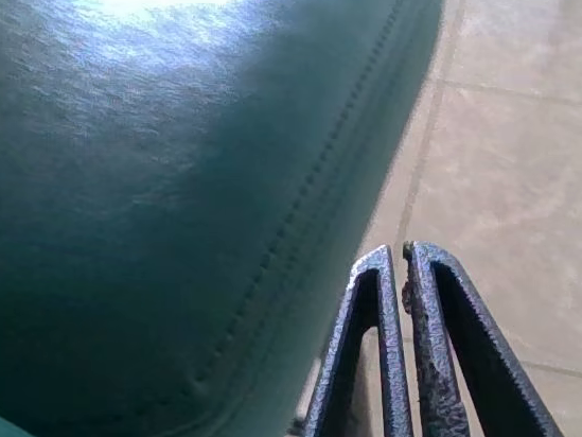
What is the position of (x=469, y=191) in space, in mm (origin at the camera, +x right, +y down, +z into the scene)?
(276, -41, 1047)

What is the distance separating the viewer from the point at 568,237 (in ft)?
3.195

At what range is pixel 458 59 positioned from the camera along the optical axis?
131.4cm

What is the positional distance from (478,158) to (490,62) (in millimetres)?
295

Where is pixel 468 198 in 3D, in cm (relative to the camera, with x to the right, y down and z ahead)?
(27.2, -3.0, 103.5)

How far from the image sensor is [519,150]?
1118mm

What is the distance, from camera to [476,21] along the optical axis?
142.0 cm

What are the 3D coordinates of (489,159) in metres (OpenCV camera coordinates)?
(0.323, -0.095, 1.102)

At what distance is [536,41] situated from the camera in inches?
53.50

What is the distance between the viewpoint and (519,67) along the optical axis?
1.296 metres

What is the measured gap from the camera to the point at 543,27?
140.6 cm

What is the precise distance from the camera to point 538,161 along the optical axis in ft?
3.607

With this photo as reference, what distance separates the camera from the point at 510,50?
1340mm
